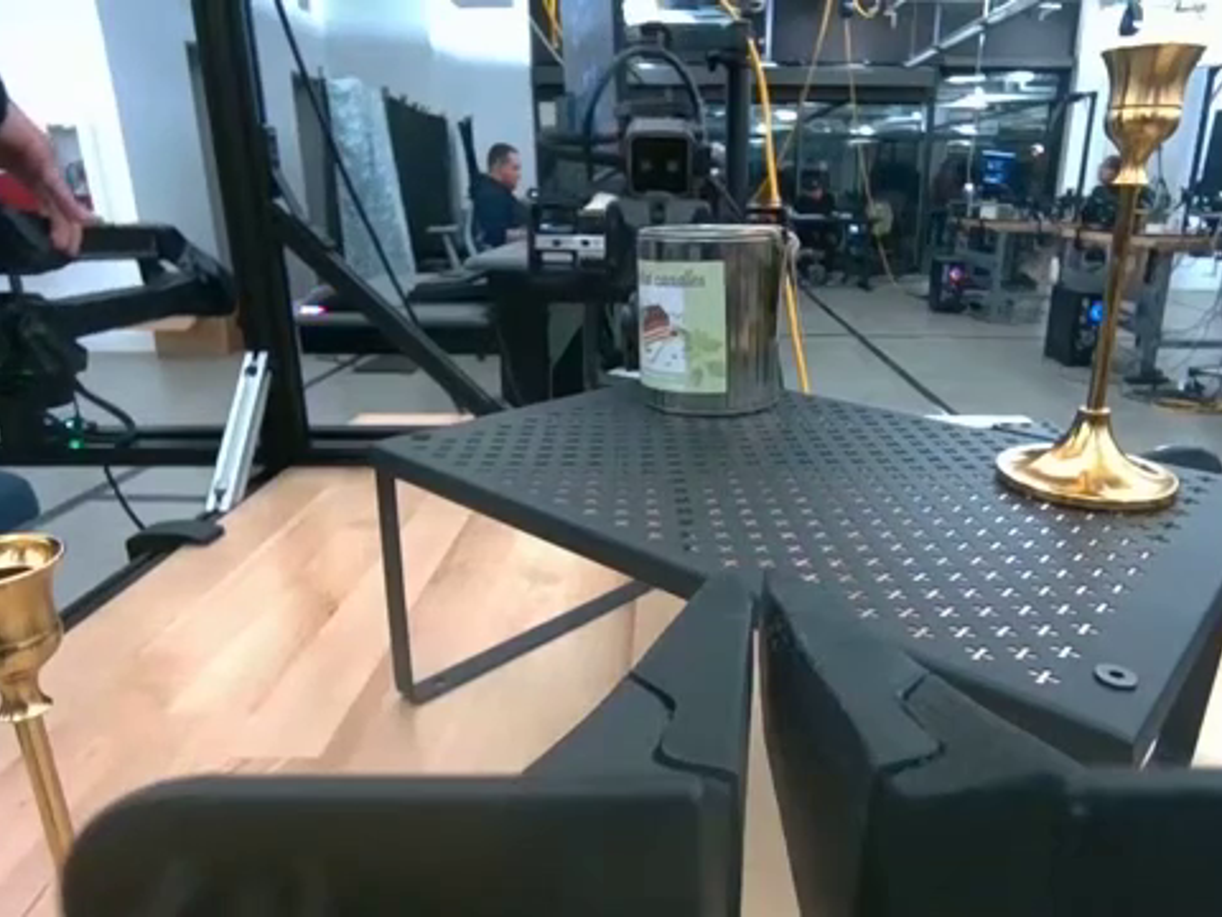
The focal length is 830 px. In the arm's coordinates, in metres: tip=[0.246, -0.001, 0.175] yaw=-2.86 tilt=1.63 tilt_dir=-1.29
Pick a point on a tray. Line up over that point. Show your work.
Tray: at (892, 533)
Where the gripper would land: below the image
Gap right in the image ≈ 0.065 m
Gap up in the image ≈ 0.167 m
Image right, in the arm's axes = (cos(yaw), sin(yaw)) = (cos(-2.86), sin(-2.86)) = (-0.961, -0.278)
Image up, in the arm's axes = (-sin(yaw), cos(yaw)) = (0.278, -0.961)
Move = gap right × image right + gap up × image up = 0.065 × (-0.961, -0.278) + 0.167 × (0.278, -0.961) = (-0.016, -0.179) m
Goal = tip + move = (0.246, -0.001) + (-0.016, -0.179) = (0.230, -0.180) m
Distance to move = √((-0.016)² + (-0.179)²) = 0.180 m
Lined up already (within 0.02 m)? 0.180 ≥ 0.02, so no
